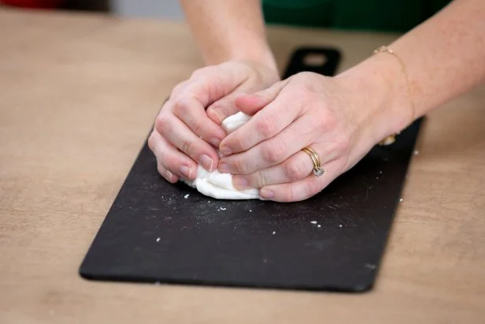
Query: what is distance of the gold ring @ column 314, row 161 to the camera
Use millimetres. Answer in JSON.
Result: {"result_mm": 770}
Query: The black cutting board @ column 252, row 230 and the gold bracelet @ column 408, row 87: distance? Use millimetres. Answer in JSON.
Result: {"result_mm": 170}
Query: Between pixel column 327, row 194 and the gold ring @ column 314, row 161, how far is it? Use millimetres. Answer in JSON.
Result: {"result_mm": 30}
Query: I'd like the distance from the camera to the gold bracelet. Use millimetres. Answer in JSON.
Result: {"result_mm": 815}
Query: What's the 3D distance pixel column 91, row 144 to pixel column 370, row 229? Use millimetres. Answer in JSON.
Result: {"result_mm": 251}
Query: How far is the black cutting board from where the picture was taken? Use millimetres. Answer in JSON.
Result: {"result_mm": 748}
